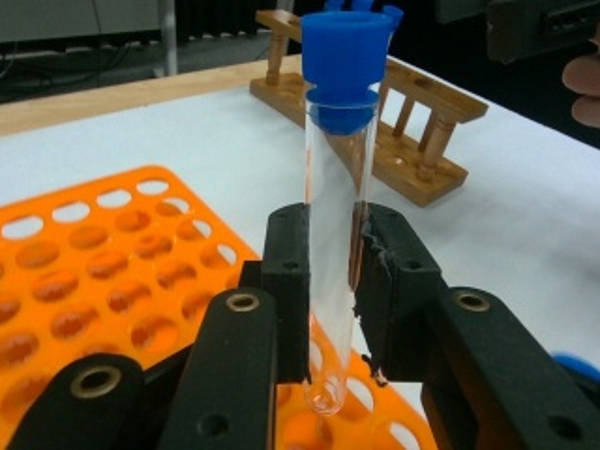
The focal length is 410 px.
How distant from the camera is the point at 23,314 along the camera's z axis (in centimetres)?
15.8

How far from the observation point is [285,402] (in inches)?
5.92

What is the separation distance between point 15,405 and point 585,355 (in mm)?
294

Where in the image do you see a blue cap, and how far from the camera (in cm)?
[345, 57], 6.4 cm

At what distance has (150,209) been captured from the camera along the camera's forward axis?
0.216 meters

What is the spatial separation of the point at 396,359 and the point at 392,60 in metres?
0.322

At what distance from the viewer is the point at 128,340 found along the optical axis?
6.21 inches

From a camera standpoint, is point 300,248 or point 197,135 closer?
point 300,248

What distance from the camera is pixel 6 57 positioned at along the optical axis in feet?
5.662

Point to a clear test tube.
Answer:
[330, 216]

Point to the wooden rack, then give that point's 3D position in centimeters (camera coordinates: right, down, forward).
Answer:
(435, 139), at (10.6, -6.7, 32.0)

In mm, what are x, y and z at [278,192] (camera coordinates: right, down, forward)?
(-17, -26, 326)

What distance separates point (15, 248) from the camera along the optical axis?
183mm

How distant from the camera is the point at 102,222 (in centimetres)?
20.4

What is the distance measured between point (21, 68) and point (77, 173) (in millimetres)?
1870

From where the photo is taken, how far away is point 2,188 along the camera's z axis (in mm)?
280

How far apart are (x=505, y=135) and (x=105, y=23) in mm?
1611

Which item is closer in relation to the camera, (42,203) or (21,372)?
(21,372)

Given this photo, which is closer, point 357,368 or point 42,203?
point 357,368

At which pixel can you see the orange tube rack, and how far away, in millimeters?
[66, 282], 176 millimeters

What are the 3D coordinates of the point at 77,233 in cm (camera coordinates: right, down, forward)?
(-10.9, 0.4, 19.7)
